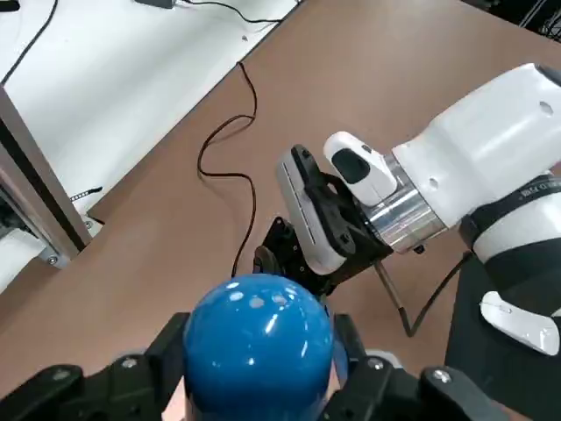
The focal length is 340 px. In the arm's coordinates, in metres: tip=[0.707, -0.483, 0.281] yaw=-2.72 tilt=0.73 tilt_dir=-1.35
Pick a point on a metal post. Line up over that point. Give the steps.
Metal post: pixel (33, 190)
Going straight down, the gripper lands at: (264, 325)
Error right in the image ≈ -0.209 m
Error up in the image ≈ 0.150 m
Image right, in the arm's axes = (cos(yaw), sin(yaw)) = (cos(-2.72), sin(-2.72)) = (-0.912, -0.409)
Image up, in the arm's axes = (-sin(yaw), cos(yaw)) = (0.409, -0.912)
Move = error right * image right + error up * image up = -0.209 * (-0.912, -0.409) + 0.150 * (0.409, -0.912) = (0.252, -0.051) m
New position = tip + move = (0.707, -0.483) + (0.252, -0.051) = (0.959, -0.534) m
Distance to move = sqrt(0.252^2 + (-0.051)^2) = 0.257 m
Already lined up (within 0.02 m)? 0.257 >= 0.02, so no
